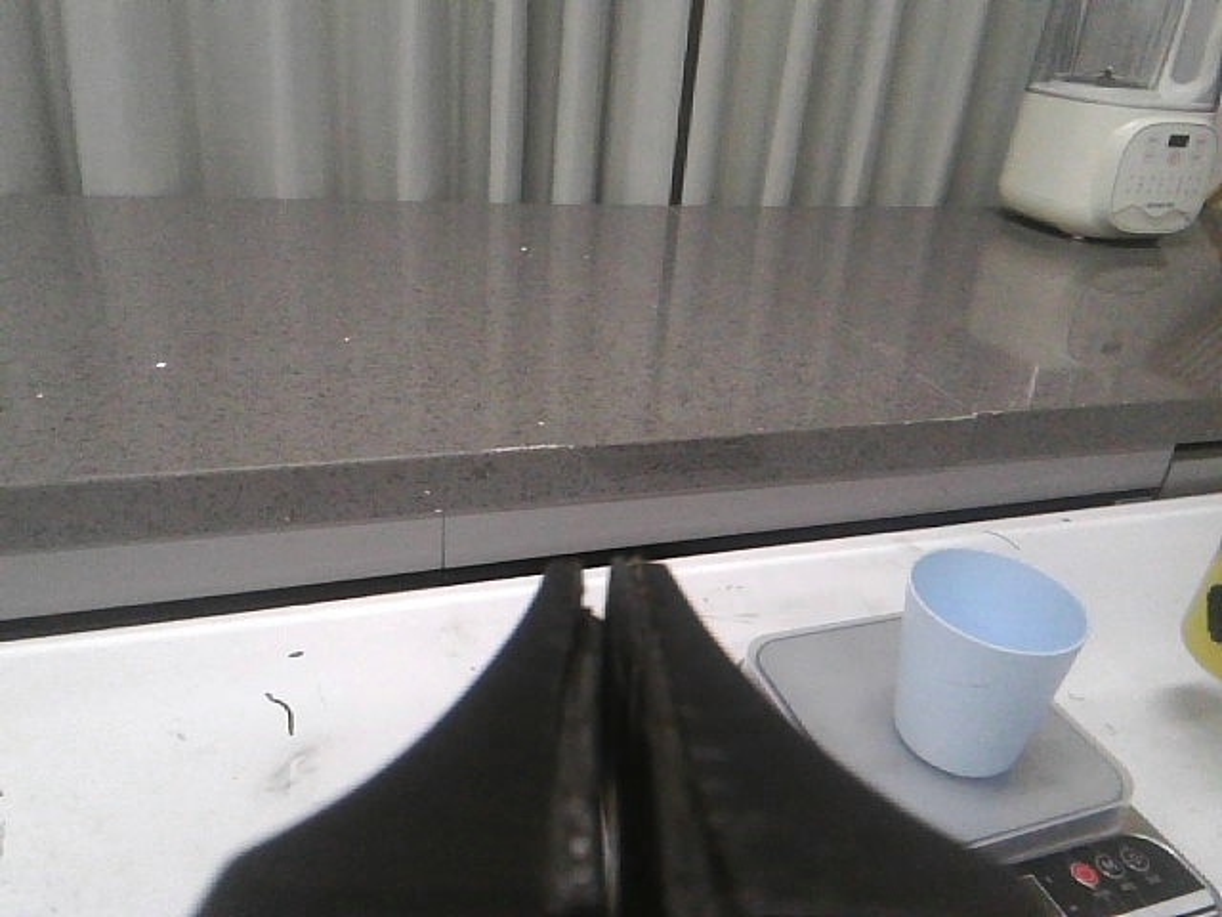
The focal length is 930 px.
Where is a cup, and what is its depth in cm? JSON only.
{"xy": [957, 667], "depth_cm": 39.7}
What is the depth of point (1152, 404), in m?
0.711
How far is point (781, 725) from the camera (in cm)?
8.0
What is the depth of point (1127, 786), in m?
0.437
